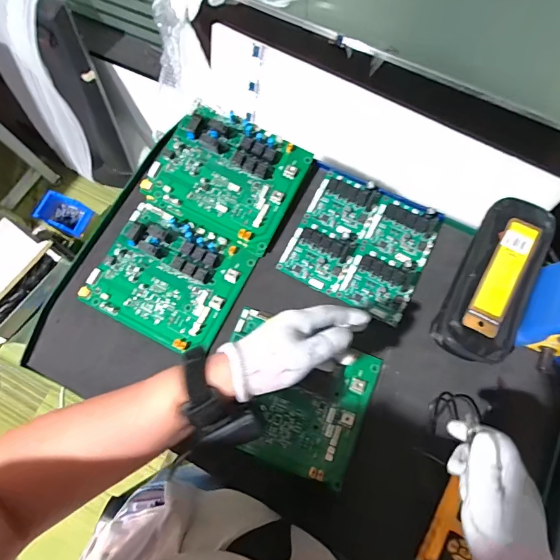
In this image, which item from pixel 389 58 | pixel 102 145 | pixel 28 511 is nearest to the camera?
pixel 28 511

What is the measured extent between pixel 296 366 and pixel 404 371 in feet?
0.783

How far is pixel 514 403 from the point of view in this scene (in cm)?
49.5

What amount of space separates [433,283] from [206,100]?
2.449ft

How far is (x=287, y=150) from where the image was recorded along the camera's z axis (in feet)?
1.850

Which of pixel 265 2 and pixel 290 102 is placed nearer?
pixel 265 2

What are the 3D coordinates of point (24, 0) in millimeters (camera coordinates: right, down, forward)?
(-647, -708, 947)

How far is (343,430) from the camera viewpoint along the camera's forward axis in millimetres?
476

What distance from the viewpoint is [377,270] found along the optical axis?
52.8 cm

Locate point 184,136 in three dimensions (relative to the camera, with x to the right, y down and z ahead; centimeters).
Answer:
(-14.0, -21.0, 54.9)

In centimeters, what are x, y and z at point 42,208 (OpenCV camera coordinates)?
(-78.1, -23.4, 123.1)

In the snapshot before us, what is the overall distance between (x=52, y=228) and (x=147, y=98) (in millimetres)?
557

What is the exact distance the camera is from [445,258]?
21.40 inches

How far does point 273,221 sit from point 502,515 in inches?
16.24

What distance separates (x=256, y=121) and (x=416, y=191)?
0.449m

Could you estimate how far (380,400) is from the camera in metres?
0.494

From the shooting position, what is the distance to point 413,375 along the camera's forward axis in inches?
19.61

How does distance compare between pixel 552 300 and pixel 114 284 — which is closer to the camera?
pixel 552 300

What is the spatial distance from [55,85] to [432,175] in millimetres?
1104

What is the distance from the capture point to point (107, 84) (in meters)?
1.141

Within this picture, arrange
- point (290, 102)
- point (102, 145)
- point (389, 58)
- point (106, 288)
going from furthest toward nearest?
point (102, 145) → point (290, 102) → point (389, 58) → point (106, 288)

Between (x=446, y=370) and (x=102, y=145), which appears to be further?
(x=102, y=145)

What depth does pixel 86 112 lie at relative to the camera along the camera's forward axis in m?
1.201
